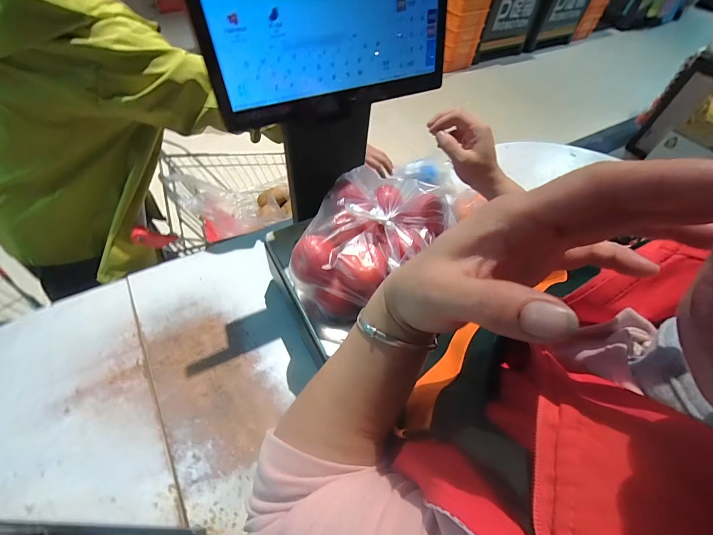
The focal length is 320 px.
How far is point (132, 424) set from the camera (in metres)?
0.569

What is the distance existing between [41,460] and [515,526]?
2.395ft

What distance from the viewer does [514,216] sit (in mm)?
143

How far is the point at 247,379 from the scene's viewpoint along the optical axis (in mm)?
631

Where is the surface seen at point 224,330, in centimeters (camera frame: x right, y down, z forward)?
(-27.9, 13.3, 68.3)

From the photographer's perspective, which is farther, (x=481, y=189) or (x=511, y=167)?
(x=511, y=167)

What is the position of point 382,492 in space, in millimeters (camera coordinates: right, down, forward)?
(16, 134, 194)

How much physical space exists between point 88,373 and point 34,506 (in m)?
0.204

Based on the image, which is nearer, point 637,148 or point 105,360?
point 105,360

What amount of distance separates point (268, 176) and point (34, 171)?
63.1 cm

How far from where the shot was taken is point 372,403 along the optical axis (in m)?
0.220

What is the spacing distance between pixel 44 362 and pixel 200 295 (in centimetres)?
29.1

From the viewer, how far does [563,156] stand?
1090mm

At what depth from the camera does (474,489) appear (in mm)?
147

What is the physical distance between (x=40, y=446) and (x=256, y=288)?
440 mm

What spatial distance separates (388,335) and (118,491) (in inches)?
23.30

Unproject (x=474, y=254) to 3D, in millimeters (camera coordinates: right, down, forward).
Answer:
(56, -6, 155)

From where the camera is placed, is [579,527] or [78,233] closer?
[579,527]

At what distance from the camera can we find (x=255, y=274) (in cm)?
78.0

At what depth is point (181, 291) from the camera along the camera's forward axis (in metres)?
0.730

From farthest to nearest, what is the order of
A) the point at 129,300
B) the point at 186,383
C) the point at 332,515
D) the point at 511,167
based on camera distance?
1. the point at 511,167
2. the point at 129,300
3. the point at 186,383
4. the point at 332,515

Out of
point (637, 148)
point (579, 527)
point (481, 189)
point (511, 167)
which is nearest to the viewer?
point (579, 527)

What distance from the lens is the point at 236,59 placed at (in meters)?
0.408
